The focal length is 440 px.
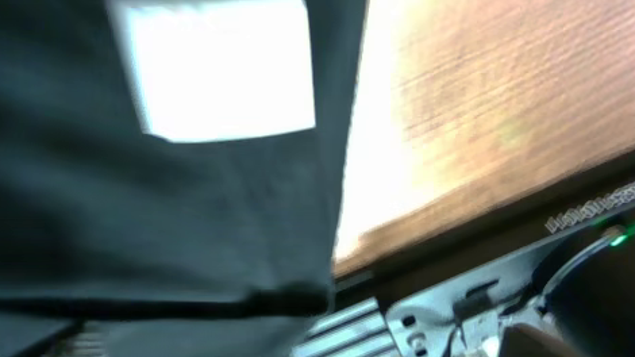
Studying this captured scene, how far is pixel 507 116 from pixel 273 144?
3.75 inches

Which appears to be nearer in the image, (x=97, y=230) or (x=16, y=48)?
(x=16, y=48)

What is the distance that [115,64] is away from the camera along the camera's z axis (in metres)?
0.125

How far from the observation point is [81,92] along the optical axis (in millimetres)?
127

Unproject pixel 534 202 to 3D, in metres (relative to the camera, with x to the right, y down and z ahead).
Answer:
(0.095, 0.010, 0.196)

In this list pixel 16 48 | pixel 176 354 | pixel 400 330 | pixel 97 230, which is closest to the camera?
pixel 16 48

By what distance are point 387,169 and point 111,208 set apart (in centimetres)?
10.6

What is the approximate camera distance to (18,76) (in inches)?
4.73

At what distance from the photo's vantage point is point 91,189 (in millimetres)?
145

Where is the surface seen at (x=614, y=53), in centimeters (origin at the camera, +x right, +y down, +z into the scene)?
(11.4, -4.8, 17.2)

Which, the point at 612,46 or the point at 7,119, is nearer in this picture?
the point at 7,119

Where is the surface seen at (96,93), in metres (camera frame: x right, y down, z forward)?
(-0.066, -0.025, 0.129)

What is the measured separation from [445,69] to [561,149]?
0.261ft

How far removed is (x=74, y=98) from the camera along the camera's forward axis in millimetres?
128

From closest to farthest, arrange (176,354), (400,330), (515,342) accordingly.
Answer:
(515,342)
(176,354)
(400,330)

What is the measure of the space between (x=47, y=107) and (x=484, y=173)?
0.169 meters

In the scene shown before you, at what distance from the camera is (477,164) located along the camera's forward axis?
0.625 feet

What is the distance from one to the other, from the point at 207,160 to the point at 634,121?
18.6 centimetres

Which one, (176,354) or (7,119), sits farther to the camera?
(176,354)

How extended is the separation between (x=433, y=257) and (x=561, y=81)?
0.296ft

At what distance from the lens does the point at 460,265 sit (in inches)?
8.07

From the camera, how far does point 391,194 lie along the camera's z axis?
0.188m

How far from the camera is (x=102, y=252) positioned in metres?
0.160
